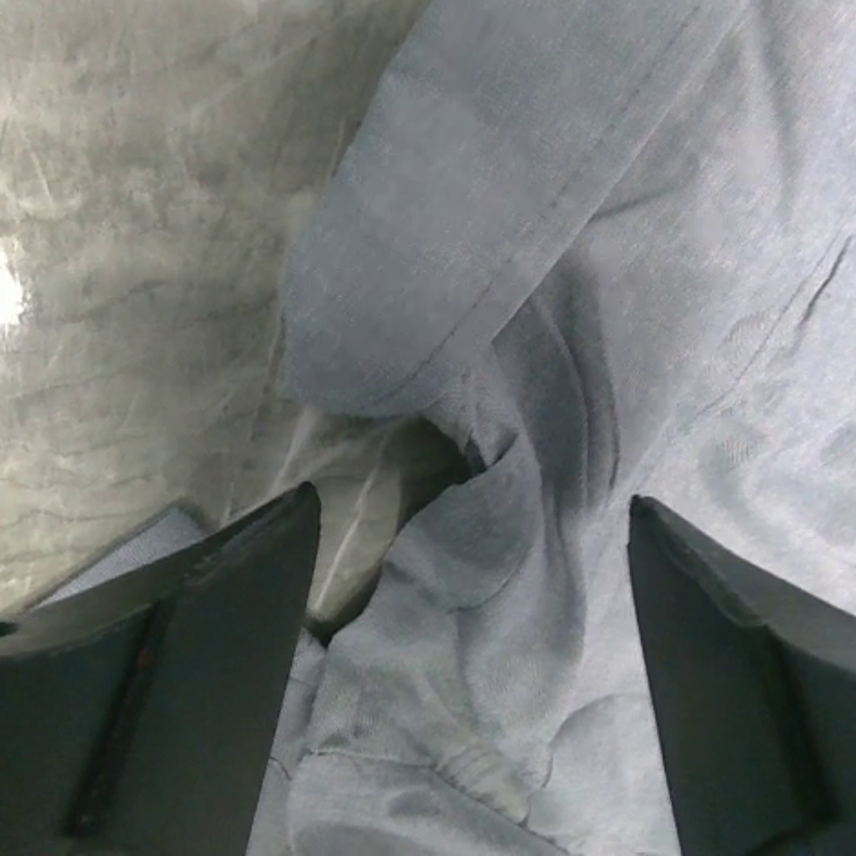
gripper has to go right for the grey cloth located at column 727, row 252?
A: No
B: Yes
B: Yes
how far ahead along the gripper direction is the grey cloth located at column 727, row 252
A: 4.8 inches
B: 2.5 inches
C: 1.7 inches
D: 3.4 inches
C: 1.7 inches
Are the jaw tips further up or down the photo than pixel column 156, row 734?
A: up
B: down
A: up
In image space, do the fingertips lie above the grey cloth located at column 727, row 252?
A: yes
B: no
B: no
